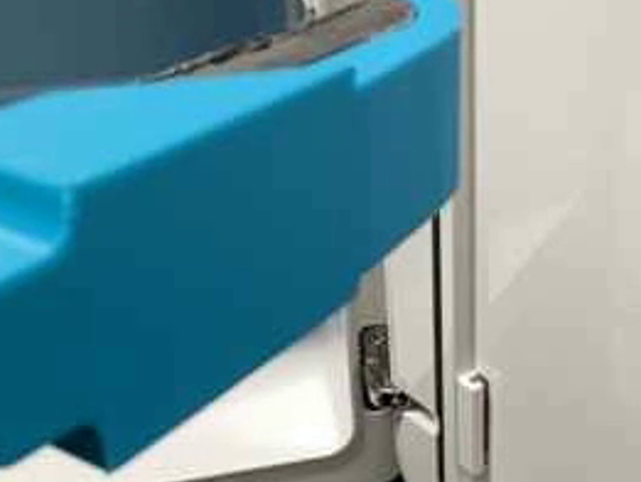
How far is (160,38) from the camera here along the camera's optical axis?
0.523 metres

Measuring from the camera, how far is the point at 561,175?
0.256 meters

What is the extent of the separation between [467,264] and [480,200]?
2.2 centimetres

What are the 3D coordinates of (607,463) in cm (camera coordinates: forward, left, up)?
(27.6, -7.6, -5.9)

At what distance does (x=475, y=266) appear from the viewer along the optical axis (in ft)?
0.987

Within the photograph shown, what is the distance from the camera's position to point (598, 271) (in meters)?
0.256

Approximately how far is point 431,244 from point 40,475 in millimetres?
166

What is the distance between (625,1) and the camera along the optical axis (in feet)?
0.725

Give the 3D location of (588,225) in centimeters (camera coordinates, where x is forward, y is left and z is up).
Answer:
(25.3, -6.5, 0.4)

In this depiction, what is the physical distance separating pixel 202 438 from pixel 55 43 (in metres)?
0.221

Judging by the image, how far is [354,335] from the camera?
35.8cm

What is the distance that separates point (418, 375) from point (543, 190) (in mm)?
95

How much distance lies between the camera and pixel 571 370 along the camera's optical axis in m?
0.278

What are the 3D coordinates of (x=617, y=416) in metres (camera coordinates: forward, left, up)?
(0.267, -0.076, -0.045)

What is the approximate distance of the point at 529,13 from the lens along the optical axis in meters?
0.248

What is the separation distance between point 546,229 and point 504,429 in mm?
74

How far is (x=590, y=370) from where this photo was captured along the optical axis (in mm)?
270
